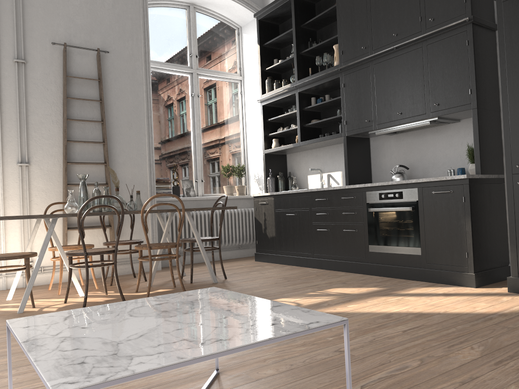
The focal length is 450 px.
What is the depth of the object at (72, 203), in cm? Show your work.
Endpoints: (72, 190), (67, 213)
Actual span ≈ 22.2 cm
Span in pixels = √((72 - 67)² + (213 - 190)²) = 24 px
Depth = focal length · actual span / span in pixels = 450 · 22.2 / 24 = 416.2 cm
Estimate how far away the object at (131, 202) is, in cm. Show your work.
Endpoints: (133, 185), (134, 210)
Actual span ≈ 25.2 cm
Span in pixels = √((134 - 133)² + (210 - 185)²) = 25 px
Depth = focal length · actual span / span in pixels = 450 · 25.2 / 25 = 453.6 cm
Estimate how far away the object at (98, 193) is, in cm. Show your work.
Endpoints: (96, 181), (98, 211)
Actual span ≈ 29.1 cm
Span in pixels = √((98 - 96)² + (211 - 181)²) = 30 px
Depth = focal length · actual span / span in pixels = 450 · 29.1 / 30 = 436.5 cm
